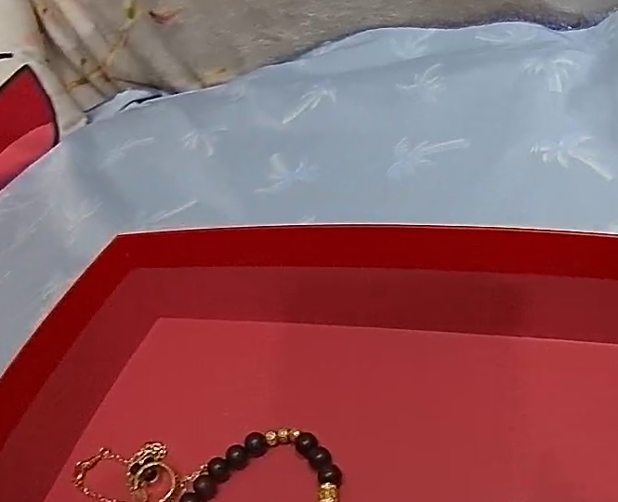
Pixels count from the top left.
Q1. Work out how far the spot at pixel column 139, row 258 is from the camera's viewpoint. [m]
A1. 0.262 meters

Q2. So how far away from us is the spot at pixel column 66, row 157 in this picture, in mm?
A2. 503 millimeters

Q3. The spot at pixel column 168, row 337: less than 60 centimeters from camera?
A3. yep

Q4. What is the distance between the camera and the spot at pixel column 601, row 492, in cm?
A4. 14.4 centimeters

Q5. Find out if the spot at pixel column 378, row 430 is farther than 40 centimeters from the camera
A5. nope

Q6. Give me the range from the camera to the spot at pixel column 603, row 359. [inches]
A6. 7.3 inches

